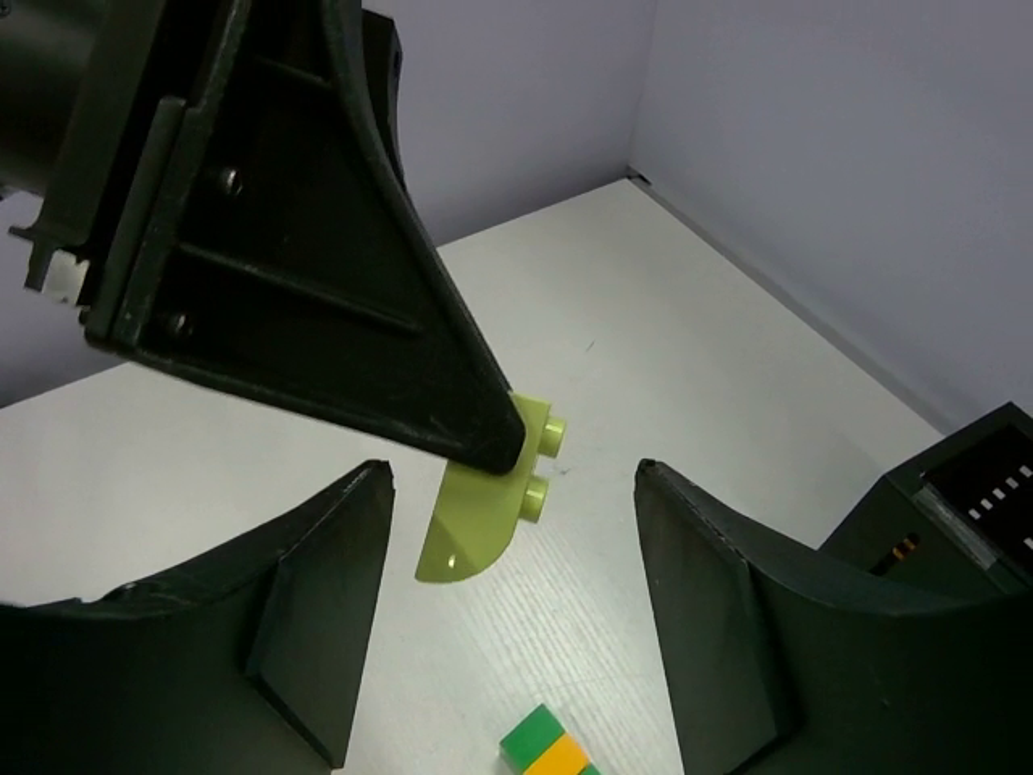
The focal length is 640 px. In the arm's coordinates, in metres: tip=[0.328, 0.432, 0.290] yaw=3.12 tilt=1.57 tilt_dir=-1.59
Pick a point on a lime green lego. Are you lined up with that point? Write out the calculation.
Lime green lego: at (478, 509)
Going straight down, the gripper lands at: (511, 473)
Error right in the picture ≈ -0.007 m
Error up in the picture ≈ -0.009 m
Picture right, in the arm's axes = (cos(yaw), sin(yaw)) = (cos(3.12), sin(3.12)) = (-1.000, 0.022)
Picture up, in the arm's axes = (-sin(yaw), cos(yaw)) = (-0.022, -1.000)
Move = error right * picture right + error up * picture up = -0.007 * (-1.000, 0.022) + (-0.009) * (-0.022, -1.000) = (0.007, 0.009) m
Goal = tip + move = (0.328, 0.432) + (0.007, 0.009) = (0.335, 0.441) m
Length of the move = sqrt(0.007^2 + 0.009^2) = 0.011 m
Lined up (within 0.02 m)? 0.011 < 0.02, so yes
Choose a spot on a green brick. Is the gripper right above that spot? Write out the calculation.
Green brick: at (539, 730)
Going straight down, the gripper lands at: (511, 473)
Error right in the picture ≈ 0.021 m
Error up in the picture ≈ 0.001 m
Picture right, in the arm's axes = (cos(yaw), sin(yaw)) = (cos(3.12), sin(3.12)) = (-1.000, 0.022)
Picture up, in the arm's axes = (-sin(yaw), cos(yaw)) = (-0.022, -1.000)
Move = error right * picture right + error up * picture up = 0.021 * (-1.000, 0.022) + 0.001 * (-0.022, -1.000) = (-0.021, -0.001) m
Goal = tip + move = (0.328, 0.432) + (-0.021, -0.001) = (0.307, 0.431) m
Length of the move = sqrt((-0.021)^2 + (-0.001)^2) = 0.021 m
Lined up (within 0.02 m)? 0.021 >= 0.02, so no
